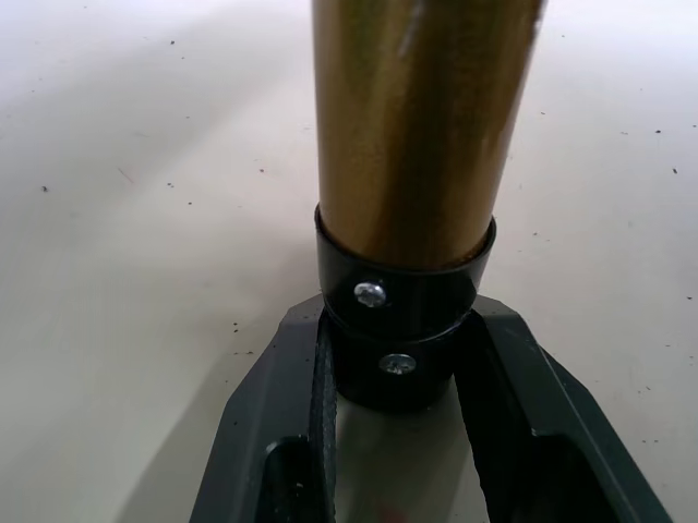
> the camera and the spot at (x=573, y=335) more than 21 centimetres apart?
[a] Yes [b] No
b
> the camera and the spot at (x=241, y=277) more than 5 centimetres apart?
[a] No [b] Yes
b
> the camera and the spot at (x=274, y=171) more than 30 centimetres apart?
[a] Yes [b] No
b
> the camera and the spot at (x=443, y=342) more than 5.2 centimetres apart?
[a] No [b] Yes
b
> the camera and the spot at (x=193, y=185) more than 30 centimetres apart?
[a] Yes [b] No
b
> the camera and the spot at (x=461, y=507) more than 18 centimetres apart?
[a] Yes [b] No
b
